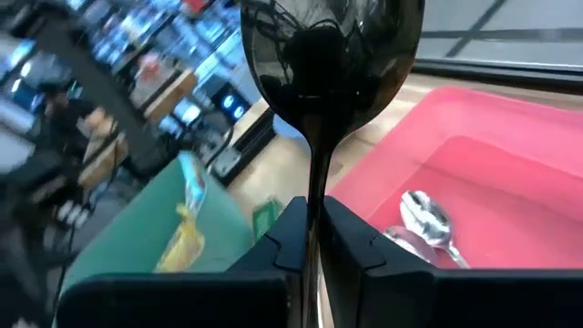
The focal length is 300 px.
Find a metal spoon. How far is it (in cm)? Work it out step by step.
Position in the image: (425, 219)
Opposite edges: (426, 240), (448, 216)
Span in pixels = sqrt((448 - 426)**2 + (240 - 216)**2) = 33 px
Actual span ~ 3.1 cm
Depth = focal length * actual span / span in pixels = 300 * 3.1 / 33 = 28.2 cm
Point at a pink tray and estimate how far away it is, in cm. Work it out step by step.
Position in the image: (483, 148)
Opposite edges: (456, 87), (456, 243)
Span in pixels = 243 - 87 = 156 px
Actual span ~ 16.3 cm
Depth = focal length * actual span / span in pixels = 300 * 16.3 / 156 = 31.3 cm
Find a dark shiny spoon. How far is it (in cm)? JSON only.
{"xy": [331, 48], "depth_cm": 8.1}
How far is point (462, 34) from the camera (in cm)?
192.1
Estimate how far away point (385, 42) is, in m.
0.081
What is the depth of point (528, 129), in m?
0.305
